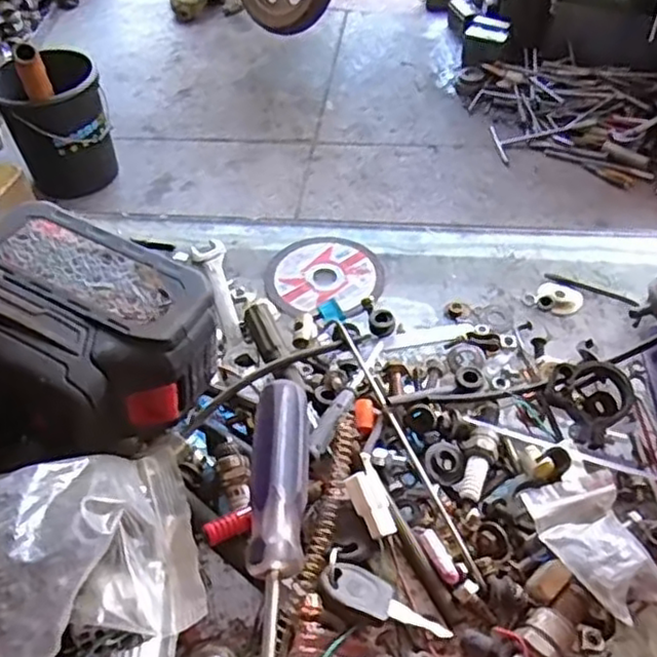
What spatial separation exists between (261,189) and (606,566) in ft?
6.543

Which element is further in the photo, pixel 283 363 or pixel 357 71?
pixel 357 71

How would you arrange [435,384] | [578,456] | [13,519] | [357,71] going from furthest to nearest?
[357,71] > [435,384] > [578,456] > [13,519]

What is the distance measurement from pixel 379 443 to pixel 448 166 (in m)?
2.000

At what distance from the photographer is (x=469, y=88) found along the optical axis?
2525 millimetres

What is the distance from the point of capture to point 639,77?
241.1cm

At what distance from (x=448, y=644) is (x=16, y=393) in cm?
21.1

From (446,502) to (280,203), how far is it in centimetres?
185.3

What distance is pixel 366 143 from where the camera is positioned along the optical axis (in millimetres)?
2339

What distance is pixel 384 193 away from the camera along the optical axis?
2149 mm

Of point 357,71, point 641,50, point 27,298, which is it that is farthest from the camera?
point 357,71

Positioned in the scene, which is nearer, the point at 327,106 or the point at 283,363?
the point at 283,363

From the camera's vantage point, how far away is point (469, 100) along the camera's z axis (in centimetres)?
249.2

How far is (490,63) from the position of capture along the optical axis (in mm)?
2567

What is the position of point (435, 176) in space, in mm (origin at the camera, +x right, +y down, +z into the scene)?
(343, -487, 2205)

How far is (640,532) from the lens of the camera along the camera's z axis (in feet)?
1.061

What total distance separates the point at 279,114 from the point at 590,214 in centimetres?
115.1

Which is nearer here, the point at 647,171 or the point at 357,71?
the point at 647,171

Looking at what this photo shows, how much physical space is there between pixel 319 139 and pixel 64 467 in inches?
87.33

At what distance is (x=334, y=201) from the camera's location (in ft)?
6.942

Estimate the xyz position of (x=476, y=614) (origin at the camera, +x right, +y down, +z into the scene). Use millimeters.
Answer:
(65, 126, 304)

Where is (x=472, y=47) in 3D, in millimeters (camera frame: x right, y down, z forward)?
(540, -1051, 2583)

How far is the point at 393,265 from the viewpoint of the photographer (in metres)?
0.460
